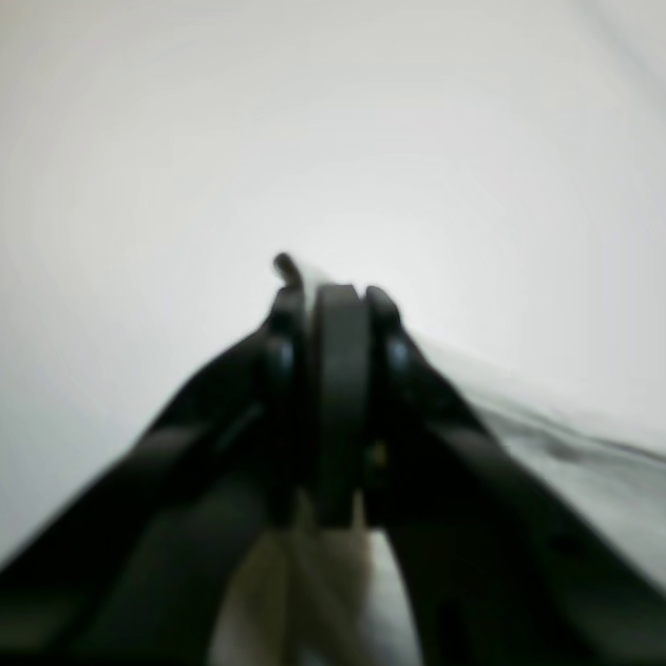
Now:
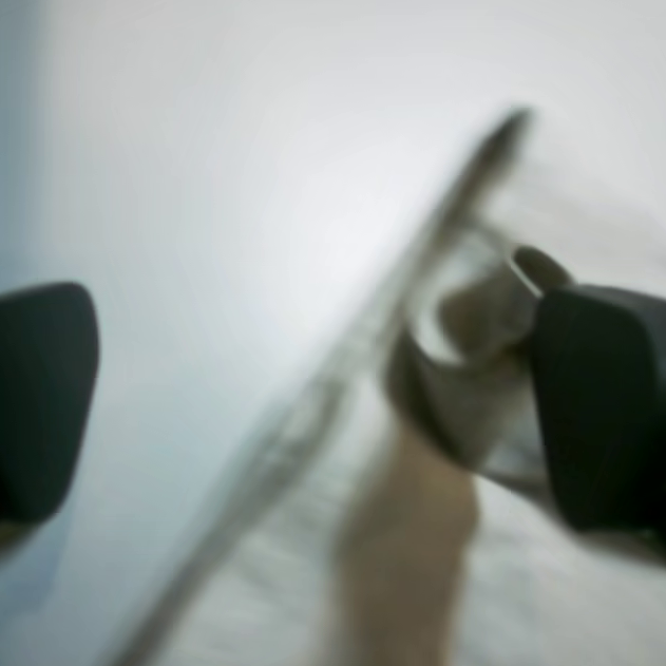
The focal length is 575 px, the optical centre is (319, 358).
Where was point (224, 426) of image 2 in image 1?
out of view
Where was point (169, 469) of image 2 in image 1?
out of view
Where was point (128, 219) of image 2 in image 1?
out of view
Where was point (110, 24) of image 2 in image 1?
out of view
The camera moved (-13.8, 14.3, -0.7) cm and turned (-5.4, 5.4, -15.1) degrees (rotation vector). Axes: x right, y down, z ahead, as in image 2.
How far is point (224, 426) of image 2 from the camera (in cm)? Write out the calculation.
In image 1: out of view, so can't triangulate
Estimated depth ≈ 12.5 cm
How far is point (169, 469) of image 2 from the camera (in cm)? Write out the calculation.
In image 1: out of view, so can't triangulate
Estimated depth ≈ 12.0 cm
